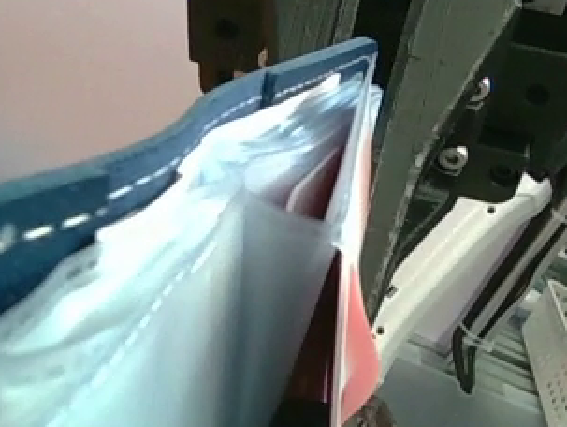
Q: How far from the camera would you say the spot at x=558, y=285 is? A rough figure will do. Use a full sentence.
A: From the lens, the spot at x=558, y=285 is about 39 inches away.
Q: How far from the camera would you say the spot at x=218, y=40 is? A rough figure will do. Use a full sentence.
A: From the lens, the spot at x=218, y=40 is about 7 inches away.
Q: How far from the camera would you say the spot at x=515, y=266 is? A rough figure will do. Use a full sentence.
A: From the lens, the spot at x=515, y=266 is about 32 inches away.
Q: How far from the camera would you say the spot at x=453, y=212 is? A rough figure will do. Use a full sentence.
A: From the lens, the spot at x=453, y=212 is about 19 inches away.
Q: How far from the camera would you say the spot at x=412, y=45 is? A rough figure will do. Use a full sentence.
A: From the lens, the spot at x=412, y=45 is about 6 inches away.
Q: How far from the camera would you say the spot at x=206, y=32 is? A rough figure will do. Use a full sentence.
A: From the lens, the spot at x=206, y=32 is about 7 inches away.
